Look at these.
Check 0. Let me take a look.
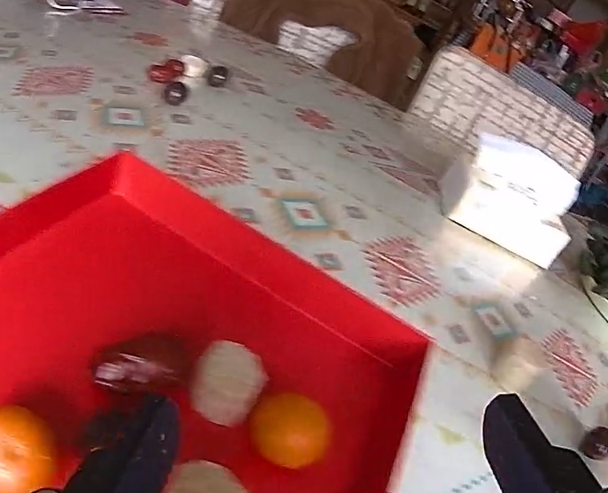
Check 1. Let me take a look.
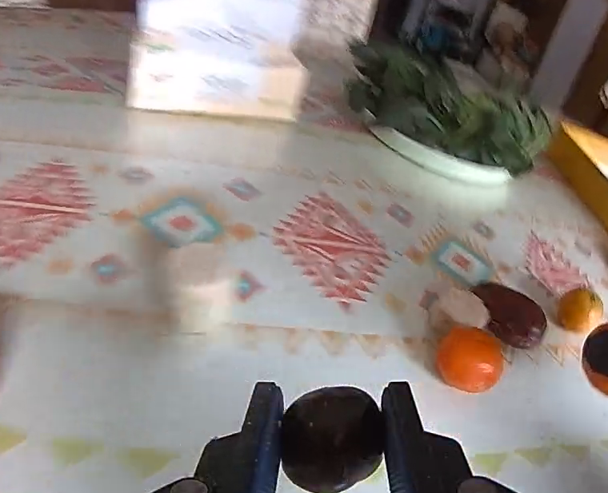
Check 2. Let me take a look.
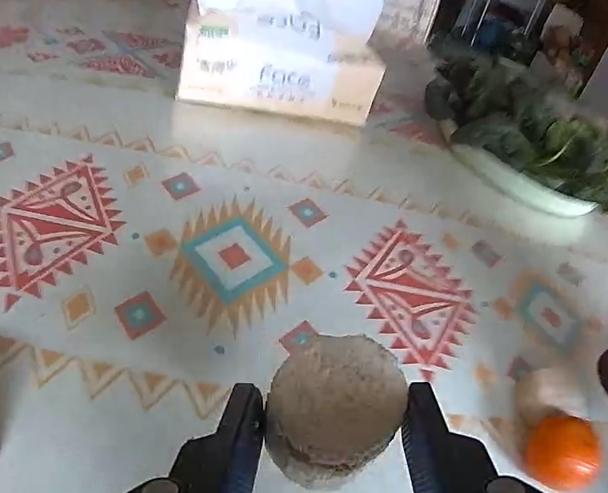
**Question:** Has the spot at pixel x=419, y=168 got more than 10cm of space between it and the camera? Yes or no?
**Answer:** Yes

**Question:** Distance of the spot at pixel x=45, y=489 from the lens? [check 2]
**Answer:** It's 13.3cm away.

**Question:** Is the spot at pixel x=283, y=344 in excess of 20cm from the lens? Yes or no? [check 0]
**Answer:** Yes

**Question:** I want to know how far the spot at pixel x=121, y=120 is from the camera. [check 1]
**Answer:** Estimated at 35.7cm.

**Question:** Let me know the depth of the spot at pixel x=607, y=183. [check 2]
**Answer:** 33.9cm.

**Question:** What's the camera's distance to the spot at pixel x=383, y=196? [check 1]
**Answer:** 36.3cm.

